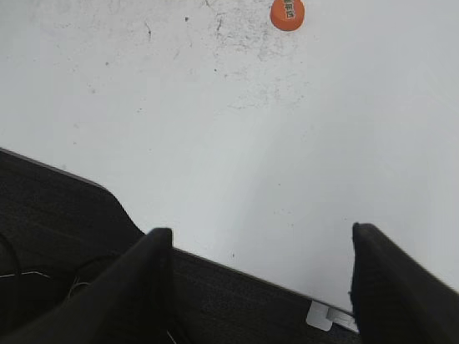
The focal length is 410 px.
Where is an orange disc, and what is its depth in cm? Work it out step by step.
Pixel: (288, 8)
Edges: (270, 12), (304, 12)
Apparent size = 304 - 270 = 34 px
Physical size ≈ 2.9 cm
Depth = focal length · physical size / apparent size = 410 · 2.9 / 34 = 35.0 cm
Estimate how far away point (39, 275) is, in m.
1.002
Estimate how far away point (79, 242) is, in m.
1.035
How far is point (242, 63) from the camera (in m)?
0.346
